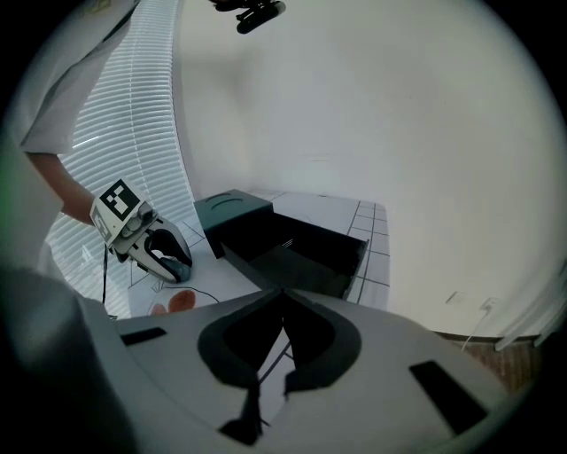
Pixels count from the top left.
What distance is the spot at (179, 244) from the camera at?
roughly 219 mm
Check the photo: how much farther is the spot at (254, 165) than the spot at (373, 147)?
roughly 289 mm
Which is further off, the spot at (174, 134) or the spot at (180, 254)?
the spot at (174, 134)
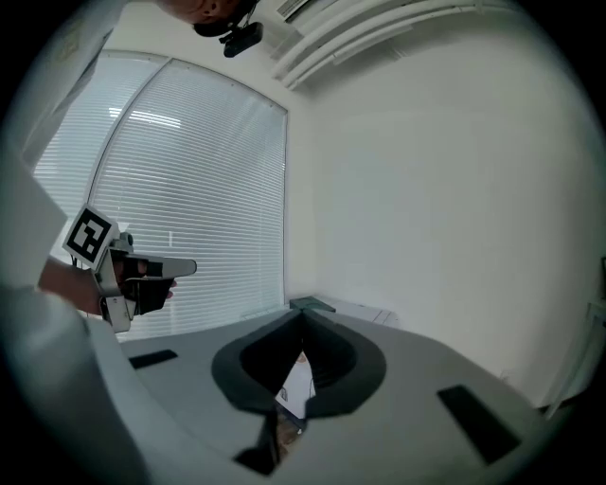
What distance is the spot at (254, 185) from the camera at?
roughly 832 mm
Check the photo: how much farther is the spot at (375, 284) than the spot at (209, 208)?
roughly 110 mm
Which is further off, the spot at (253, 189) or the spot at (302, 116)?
the spot at (302, 116)
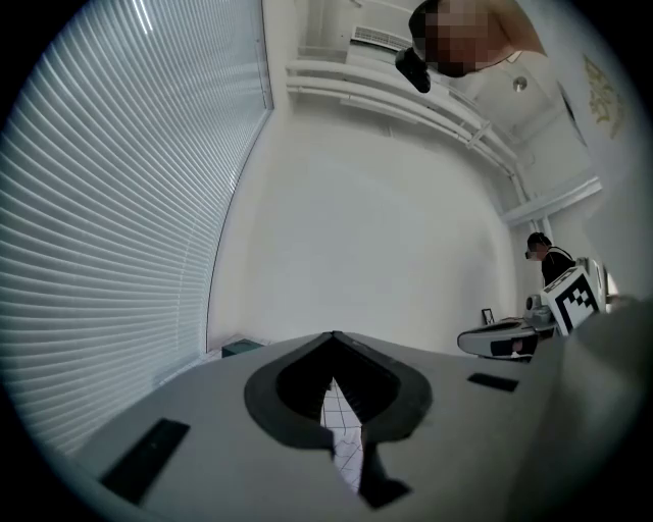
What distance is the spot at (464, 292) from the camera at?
roughly 1031 mm
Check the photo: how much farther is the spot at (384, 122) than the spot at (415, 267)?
roughly 322 mm
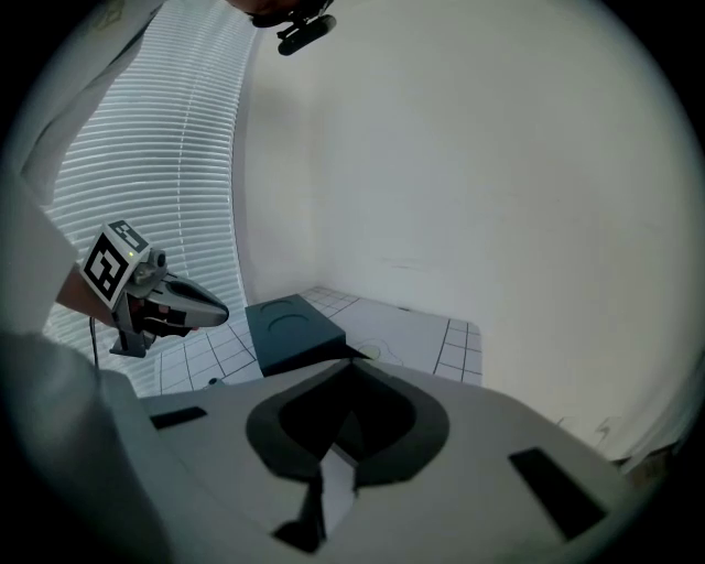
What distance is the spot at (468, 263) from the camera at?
roughly 364 mm
